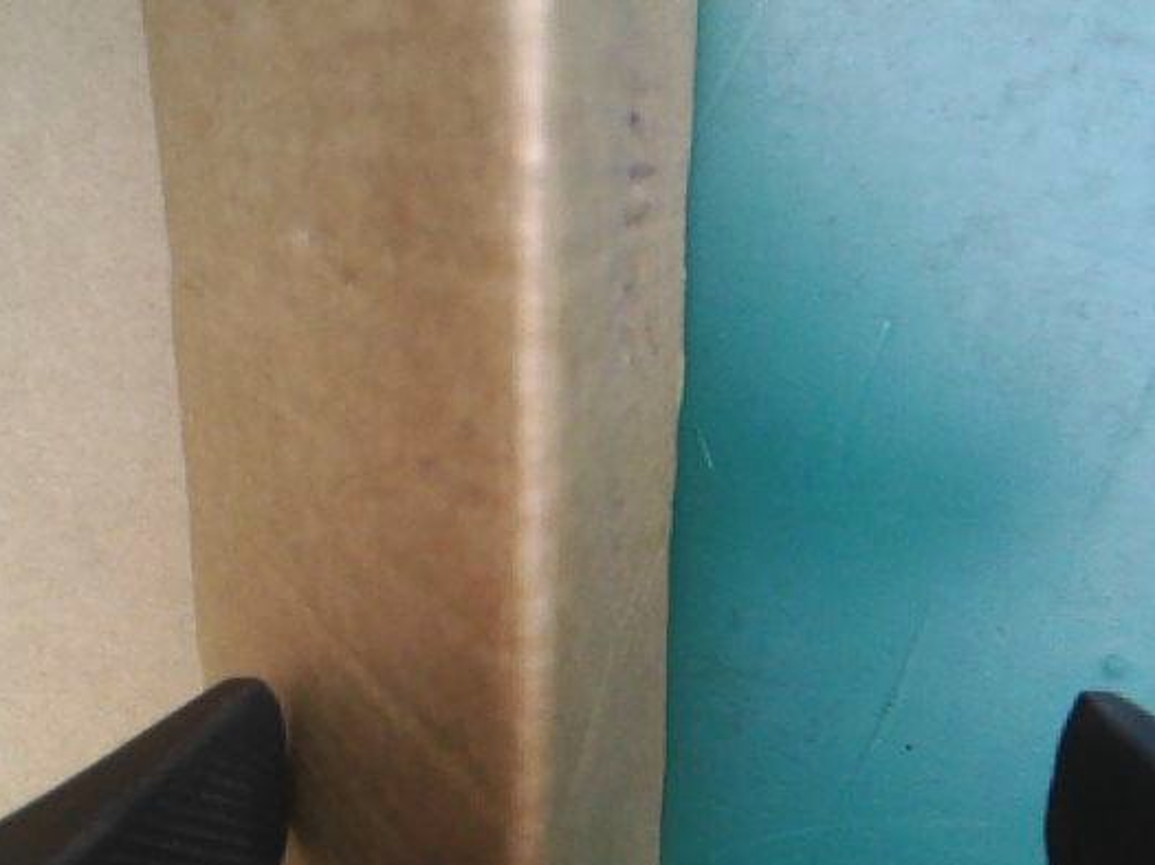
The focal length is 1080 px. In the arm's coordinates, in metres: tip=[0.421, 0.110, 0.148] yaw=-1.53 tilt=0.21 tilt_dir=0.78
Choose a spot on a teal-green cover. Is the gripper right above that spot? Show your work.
Teal-green cover: at (1026, 408)
Going straight down, the gripper lands at: (720, 586)
Error right in the picture ~ 0.047 m
Error up in the picture ~ 0.033 m
Picture right, in the arm's axes = (cos(yaw), sin(yaw)) = (cos(-1.53), sin(-1.53)) = (0.041, -0.999)
Picture up, in the arm's axes = (-sin(yaw), cos(yaw)) = (0.999, 0.041)
Move = error right * picture right + error up * picture up = 0.047 * (0.041, -0.999) + 0.033 * (0.999, 0.041) = (0.035, -0.046) m
Goal = tip + move = (0.421, 0.110) + (0.035, -0.046) = (0.456, 0.064) m
Distance to move = sqrt(0.035**2 + (-0.046)**2) = 0.058 m
Lined up (within 0.02 m)? 0.058 >= 0.02, so no
